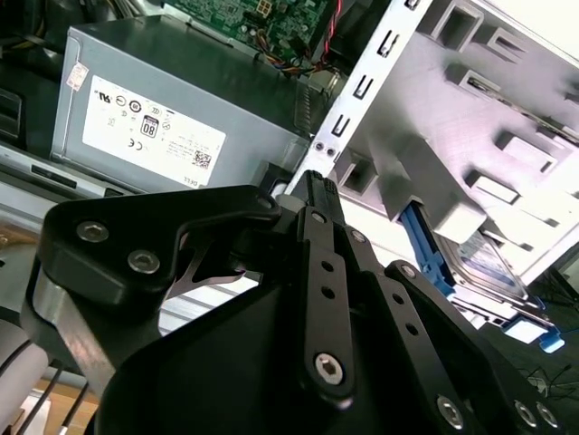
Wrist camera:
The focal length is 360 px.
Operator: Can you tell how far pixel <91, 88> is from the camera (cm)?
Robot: 19.5 cm
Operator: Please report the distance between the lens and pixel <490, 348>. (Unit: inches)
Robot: 3.7 in
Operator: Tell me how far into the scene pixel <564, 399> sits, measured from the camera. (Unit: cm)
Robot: 190.9 cm
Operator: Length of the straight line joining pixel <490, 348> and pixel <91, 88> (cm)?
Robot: 21.8 cm
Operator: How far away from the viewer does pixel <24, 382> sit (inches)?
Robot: 15.6 in
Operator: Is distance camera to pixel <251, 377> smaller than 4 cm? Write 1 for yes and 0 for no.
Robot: 0
